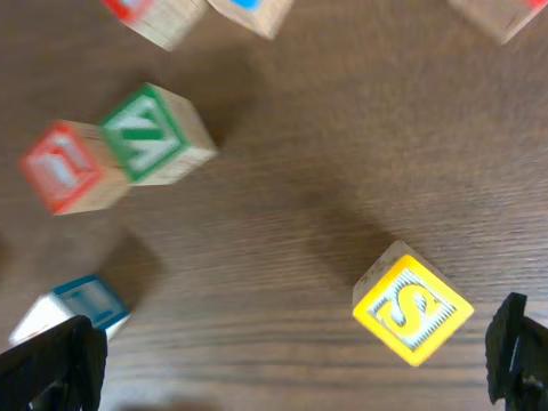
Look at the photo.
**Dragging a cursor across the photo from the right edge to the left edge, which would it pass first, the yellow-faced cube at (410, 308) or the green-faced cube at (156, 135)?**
the yellow-faced cube

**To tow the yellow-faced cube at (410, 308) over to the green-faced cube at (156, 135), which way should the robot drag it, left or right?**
left

